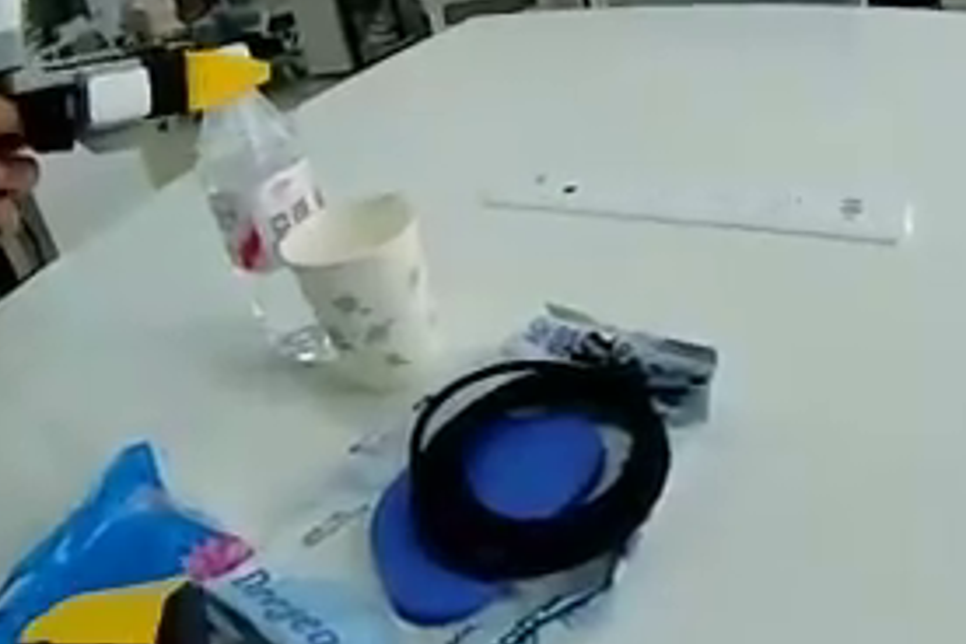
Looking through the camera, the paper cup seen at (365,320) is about 34.2cm away.
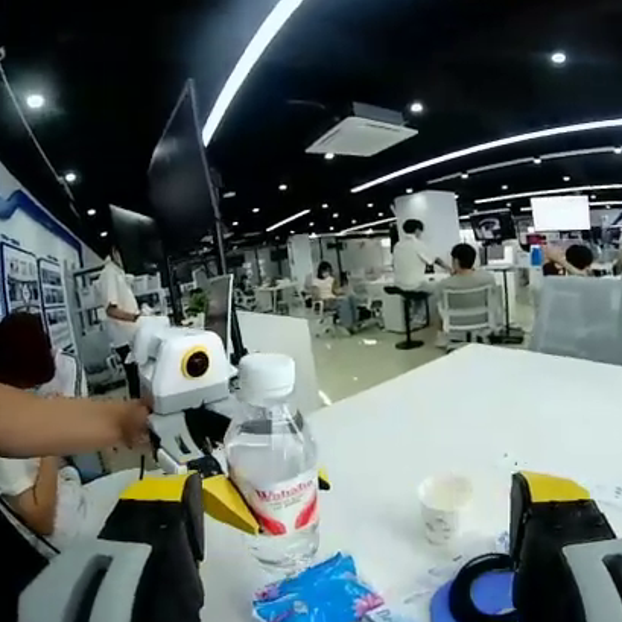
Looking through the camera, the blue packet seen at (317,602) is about 26.6cm away.
